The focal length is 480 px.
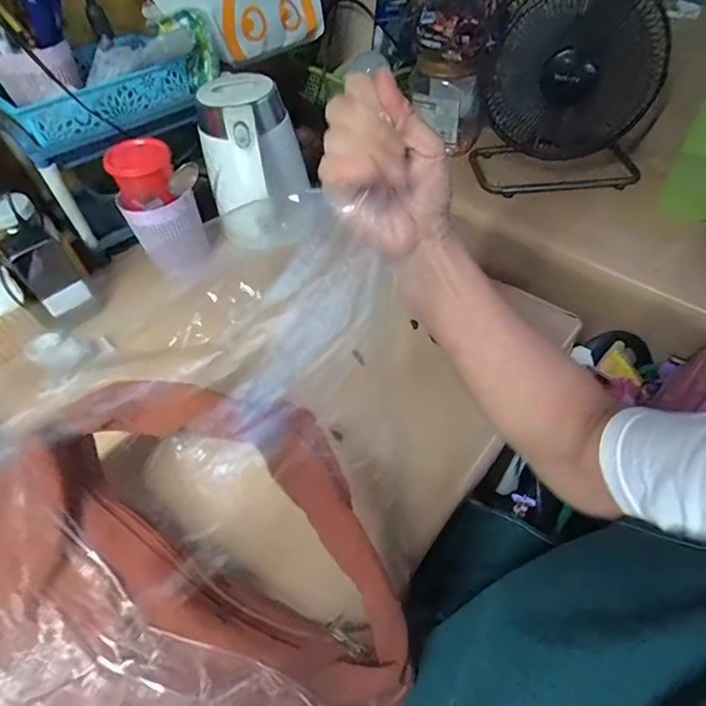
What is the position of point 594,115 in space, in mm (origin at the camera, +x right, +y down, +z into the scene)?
(416, -410, 757)

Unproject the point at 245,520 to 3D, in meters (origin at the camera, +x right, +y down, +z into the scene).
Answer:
(-0.099, 0.155, 0.475)

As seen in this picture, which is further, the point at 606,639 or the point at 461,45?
the point at 461,45

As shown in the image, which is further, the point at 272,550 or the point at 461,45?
the point at 461,45

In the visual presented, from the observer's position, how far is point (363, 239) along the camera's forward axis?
0.321 m

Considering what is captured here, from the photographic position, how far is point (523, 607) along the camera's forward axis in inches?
11.71

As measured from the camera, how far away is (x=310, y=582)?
1.475ft

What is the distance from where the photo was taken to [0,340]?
0.617m

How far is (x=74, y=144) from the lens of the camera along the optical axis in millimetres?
640

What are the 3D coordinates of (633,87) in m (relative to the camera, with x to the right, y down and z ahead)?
(0.449, -0.426, 0.696)

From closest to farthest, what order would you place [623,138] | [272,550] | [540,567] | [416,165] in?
1. [416,165]
2. [540,567]
3. [272,550]
4. [623,138]

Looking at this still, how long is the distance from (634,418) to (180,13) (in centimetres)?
75.3

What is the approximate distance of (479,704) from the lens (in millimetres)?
274

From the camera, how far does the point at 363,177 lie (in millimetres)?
269

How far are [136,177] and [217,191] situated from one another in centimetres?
11.5

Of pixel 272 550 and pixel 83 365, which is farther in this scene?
pixel 83 365

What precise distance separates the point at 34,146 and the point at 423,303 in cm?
57.7

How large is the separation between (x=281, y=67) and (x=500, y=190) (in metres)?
0.510

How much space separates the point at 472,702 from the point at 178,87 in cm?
78.5

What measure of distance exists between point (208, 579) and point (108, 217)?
1.971 feet

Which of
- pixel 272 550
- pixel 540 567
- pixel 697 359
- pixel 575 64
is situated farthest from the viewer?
pixel 575 64

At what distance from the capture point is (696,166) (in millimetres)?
740

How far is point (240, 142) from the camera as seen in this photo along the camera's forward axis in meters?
0.579
